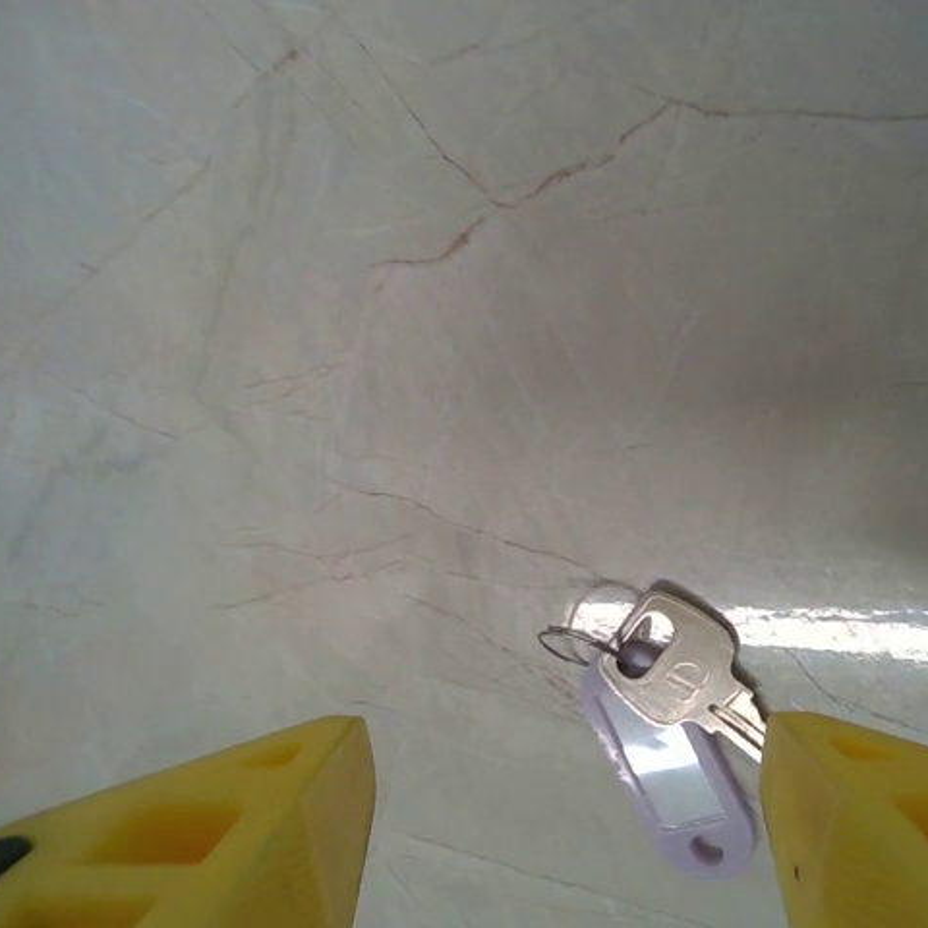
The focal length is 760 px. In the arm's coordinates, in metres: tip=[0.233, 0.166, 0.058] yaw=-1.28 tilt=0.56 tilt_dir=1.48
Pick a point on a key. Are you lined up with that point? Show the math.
Key: pixel (691, 685)
Going straight down, the gripper lands at: (704, 600)
Error right in the picture ≈ -0.001 m
Error up in the picture ≈ -0.017 m
Picture right, in the arm's axes = (cos(yaw), sin(yaw)) = (cos(-1.28), sin(-1.28)) = (0.287, -0.958)
Picture up, in the arm's axes = (-sin(yaw), cos(yaw)) = (0.958, 0.287)
Move = error right × picture right + error up × picture up = -0.001 × (0.287, -0.958) + (-0.017) × (0.958, 0.287) = (-0.017, -0.004) m
New position = tip + move = (0.233, 0.166) + (-0.017, -0.004) = (0.216, 0.162) m
Length of the move = √((-0.017)² + (-0.004)²) = 0.017 m
Lined up (within 0.02 m)? 0.017 < 0.02, so yes
